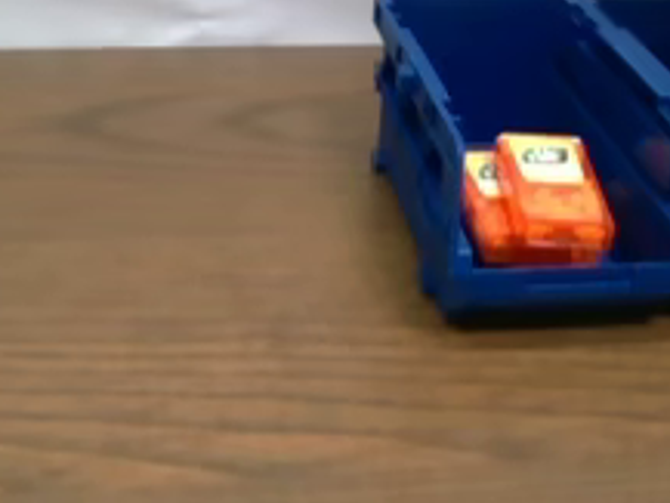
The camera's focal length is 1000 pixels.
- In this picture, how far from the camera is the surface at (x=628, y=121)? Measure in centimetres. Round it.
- About 41 cm from the camera.
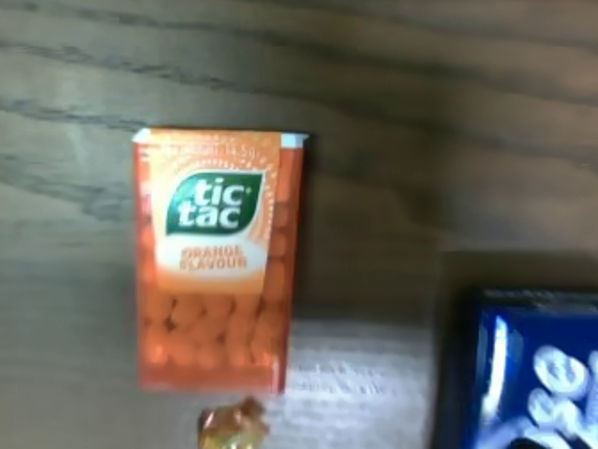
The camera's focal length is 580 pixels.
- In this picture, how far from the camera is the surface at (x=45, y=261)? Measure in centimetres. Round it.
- About 14 cm from the camera.
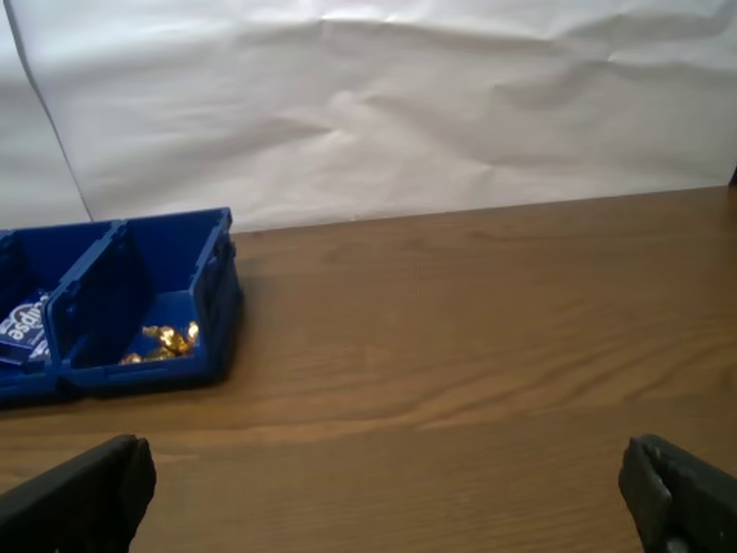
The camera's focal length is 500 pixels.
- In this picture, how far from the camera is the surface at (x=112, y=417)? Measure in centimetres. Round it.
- About 36 cm from the camera.
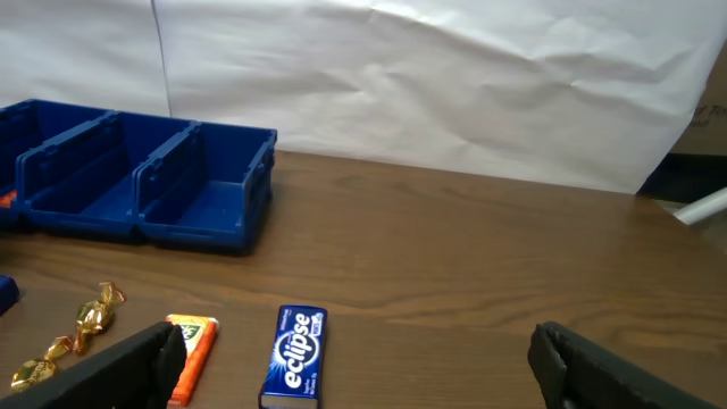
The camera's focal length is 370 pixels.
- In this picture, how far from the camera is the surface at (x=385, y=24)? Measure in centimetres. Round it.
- About 49 cm from the camera.
